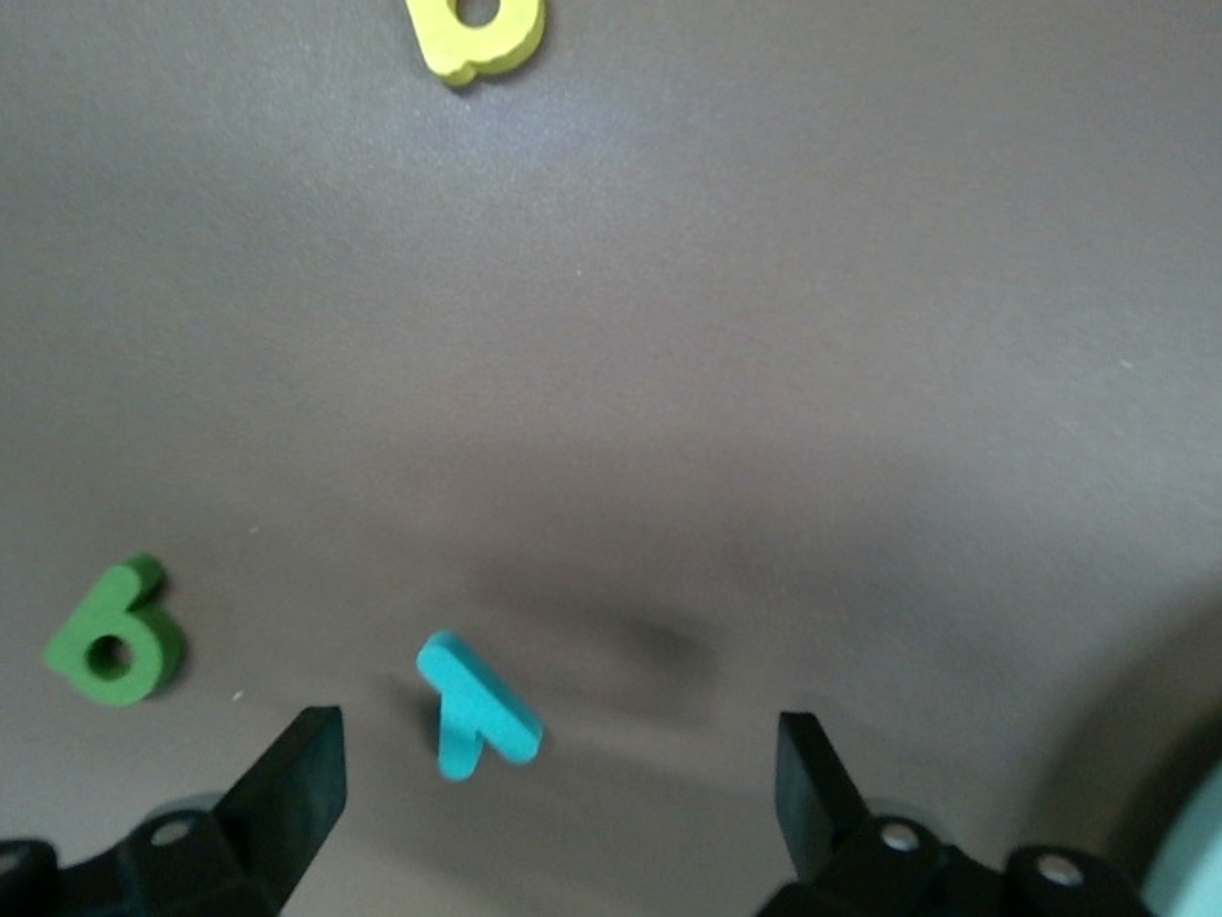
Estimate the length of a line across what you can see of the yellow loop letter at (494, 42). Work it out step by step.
True size ≈ 2.3 cm
Opposite edges: (419, 42), (539, 42)
Size in the image = 539 - 419 = 120 px
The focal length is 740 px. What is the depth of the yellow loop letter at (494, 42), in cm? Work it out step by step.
Depth = focal length * true size / size in the image = 740 * 2.3 / 120 = 14.2 cm
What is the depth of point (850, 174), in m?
0.150
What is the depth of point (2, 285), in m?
0.158
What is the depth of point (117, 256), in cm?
15.7
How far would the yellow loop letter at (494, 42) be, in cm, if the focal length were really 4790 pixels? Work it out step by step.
Depth = focal length * true size / size in the image = 4790 * 2.3 / 120 = 91.8 cm
